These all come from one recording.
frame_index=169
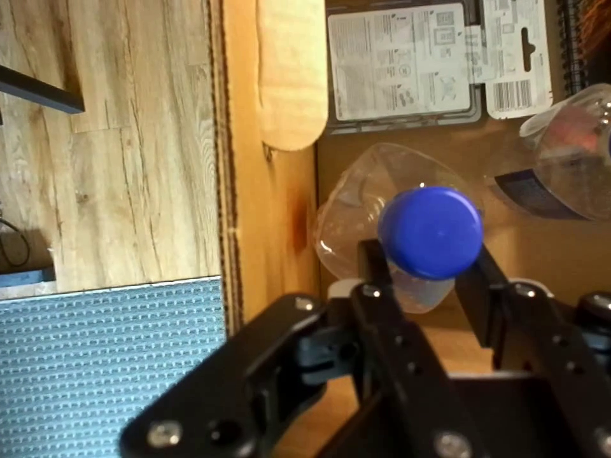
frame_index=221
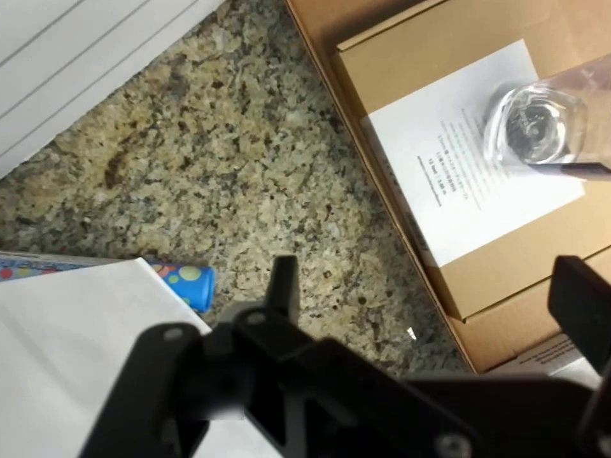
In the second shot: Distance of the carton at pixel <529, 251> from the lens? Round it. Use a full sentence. As far as I can tell, the carton at pixel <529, 251> is 0.35 m from the camera.
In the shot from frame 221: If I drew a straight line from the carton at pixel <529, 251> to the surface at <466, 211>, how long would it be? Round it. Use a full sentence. The 3D distance between the carton at pixel <529, 251> and the surface at <466, 211> comes to 0.06 m.
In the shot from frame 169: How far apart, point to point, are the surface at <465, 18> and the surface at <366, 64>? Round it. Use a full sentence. Going straight from the surface at <465, 18> to the surface at <366, 64> covers 0.08 m.
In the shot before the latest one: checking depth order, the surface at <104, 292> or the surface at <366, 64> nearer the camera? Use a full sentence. Measured from the camera, the closer of the surface at <104, 292> and the surface at <366, 64> is the surface at <366, 64>.
